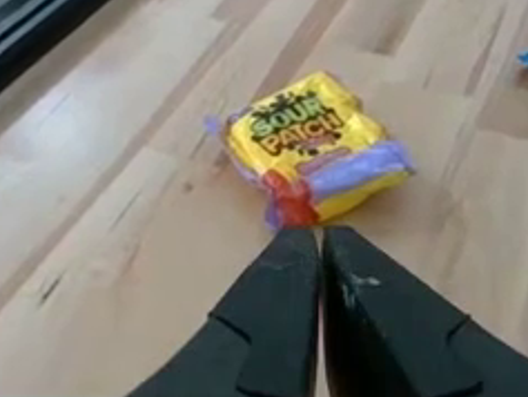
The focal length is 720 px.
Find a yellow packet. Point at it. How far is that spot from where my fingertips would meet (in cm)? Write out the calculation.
Where the fingertips would meet: pixel (323, 264), depth ≈ 11.0 cm
Yellow packet: pixel (319, 155), depth ≈ 29.9 cm
Forward = object depth − fingertip depth = 29.9 − 11.0 = 18.9 cm
Right of the fingertips ≈ 1.6 cm
Down from the fingertips ≈ -1.2 cm
Total distance = √(forward² + right² + down²) = √(18.9² + 1.6² + (-1.2)²) = 19.0 cm
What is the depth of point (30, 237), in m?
0.300
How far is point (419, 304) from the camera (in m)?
0.077
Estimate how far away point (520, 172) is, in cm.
31.0
